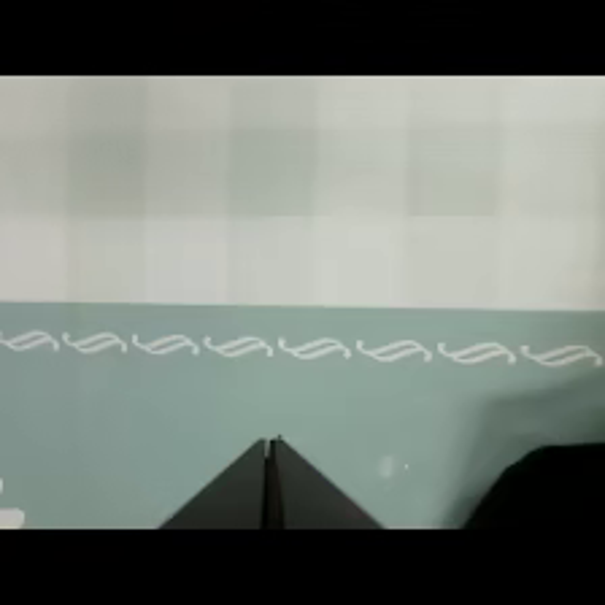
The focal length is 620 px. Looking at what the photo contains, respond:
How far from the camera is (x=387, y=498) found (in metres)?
0.295

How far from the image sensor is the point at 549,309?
27.8 centimetres

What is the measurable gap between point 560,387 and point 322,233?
0.422 feet

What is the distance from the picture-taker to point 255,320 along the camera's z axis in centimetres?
30.1

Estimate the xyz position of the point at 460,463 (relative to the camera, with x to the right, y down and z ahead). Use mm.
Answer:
(92, 59, 289)

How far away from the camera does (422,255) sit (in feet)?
0.943

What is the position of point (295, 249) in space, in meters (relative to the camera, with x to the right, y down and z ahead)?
(0.016, -0.041, 0.296)

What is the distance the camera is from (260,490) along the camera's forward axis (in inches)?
6.31

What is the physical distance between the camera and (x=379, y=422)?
29.4 cm

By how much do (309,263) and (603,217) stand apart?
0.130m

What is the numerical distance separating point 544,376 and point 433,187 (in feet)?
0.328

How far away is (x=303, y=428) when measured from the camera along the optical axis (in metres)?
0.300

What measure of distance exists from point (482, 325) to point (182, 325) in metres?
0.142

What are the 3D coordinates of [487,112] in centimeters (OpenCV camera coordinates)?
(10.1, -10.1, 27.9)

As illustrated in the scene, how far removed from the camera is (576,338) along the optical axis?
27.8 cm

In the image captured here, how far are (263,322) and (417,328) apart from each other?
0.239 ft

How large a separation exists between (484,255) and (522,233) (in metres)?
0.018

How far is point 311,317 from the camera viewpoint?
29.7cm
